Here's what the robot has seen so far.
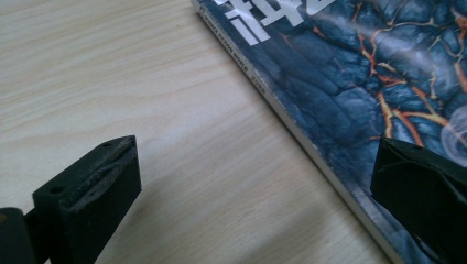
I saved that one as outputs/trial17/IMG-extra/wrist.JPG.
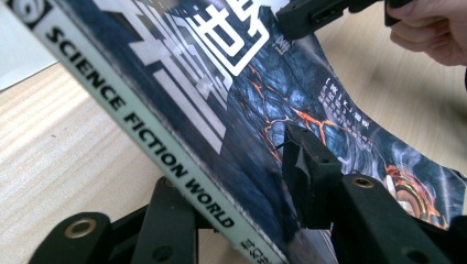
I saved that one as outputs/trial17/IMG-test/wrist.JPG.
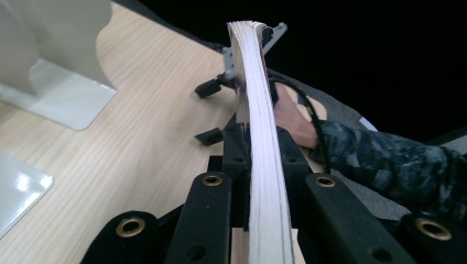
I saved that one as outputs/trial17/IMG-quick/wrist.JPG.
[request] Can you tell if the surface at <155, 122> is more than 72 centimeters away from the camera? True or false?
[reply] False
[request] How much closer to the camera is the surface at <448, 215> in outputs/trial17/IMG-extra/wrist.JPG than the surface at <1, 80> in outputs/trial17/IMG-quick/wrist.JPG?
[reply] 22.8 centimeters
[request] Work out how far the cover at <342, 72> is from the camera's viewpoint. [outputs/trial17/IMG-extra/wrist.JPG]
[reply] ~14.6 centimeters
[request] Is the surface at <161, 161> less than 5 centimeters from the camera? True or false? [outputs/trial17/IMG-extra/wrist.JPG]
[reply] False
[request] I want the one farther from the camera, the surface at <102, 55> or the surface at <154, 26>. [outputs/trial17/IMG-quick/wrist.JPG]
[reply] The surface at <154, 26>
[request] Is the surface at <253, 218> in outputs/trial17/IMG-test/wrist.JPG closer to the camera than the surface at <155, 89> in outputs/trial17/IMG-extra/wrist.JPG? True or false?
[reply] True
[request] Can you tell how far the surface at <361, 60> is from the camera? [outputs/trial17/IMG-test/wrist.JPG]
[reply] ~26.1 centimeters
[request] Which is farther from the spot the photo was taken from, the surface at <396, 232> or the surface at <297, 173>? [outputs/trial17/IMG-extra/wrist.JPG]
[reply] The surface at <297, 173>
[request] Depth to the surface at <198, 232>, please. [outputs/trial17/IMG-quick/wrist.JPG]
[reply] ~5.3 centimeters
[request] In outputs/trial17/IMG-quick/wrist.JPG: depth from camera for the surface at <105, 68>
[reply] ~38.0 centimeters
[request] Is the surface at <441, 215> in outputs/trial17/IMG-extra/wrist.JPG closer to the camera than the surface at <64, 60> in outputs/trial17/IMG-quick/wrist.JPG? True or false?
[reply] True
